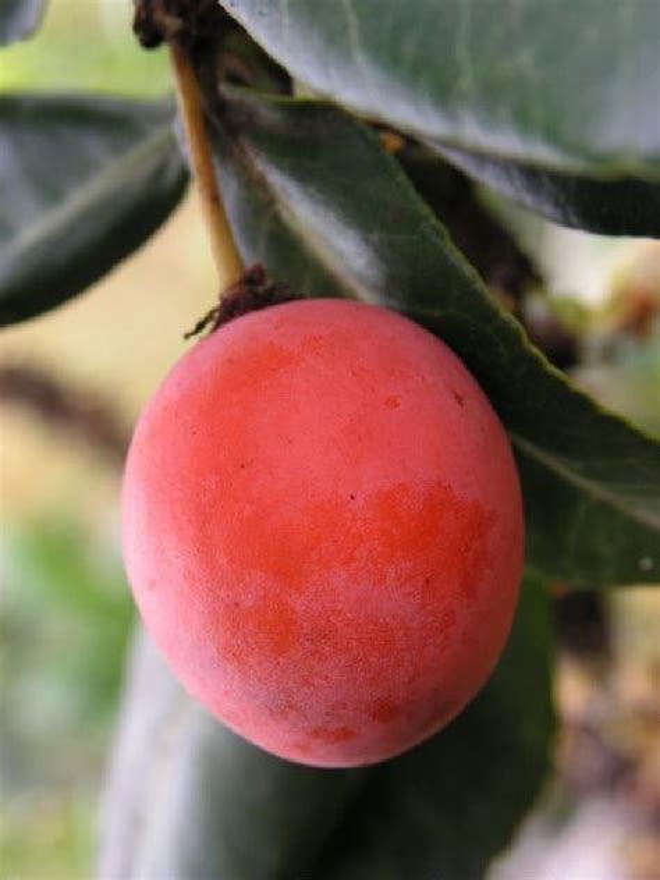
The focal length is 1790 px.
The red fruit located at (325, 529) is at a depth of 5.0 inches.
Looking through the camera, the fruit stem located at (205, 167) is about 5.9 inches away.
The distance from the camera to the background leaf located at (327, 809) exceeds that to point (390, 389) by 1.9 inches.
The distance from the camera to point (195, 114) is 5.9 inches.
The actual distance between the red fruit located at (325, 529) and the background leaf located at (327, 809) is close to 2.4 inches.
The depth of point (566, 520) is 6.2 inches.
